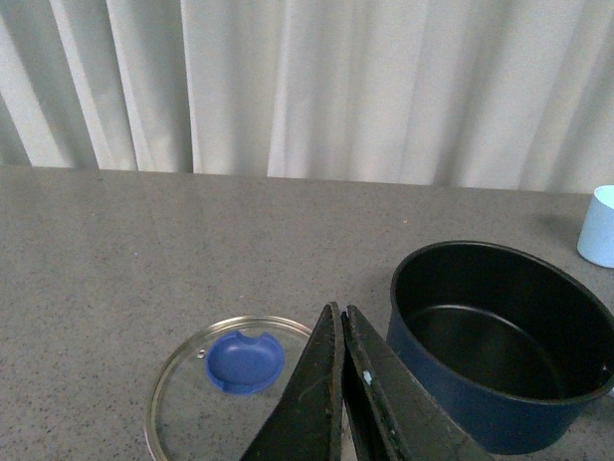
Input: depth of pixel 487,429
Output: 27.5 cm.
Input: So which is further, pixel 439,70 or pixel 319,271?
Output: Probably pixel 439,70.
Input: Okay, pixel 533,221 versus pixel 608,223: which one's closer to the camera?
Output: The nearer one is pixel 608,223.
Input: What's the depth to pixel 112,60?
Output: Looks like 58.4 cm.
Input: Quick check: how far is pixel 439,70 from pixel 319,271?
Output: I get 33.7 cm.
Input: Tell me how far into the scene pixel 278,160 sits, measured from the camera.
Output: Roughly 65.4 cm from the viewpoint.
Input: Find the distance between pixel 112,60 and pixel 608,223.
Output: About 69.6 cm.
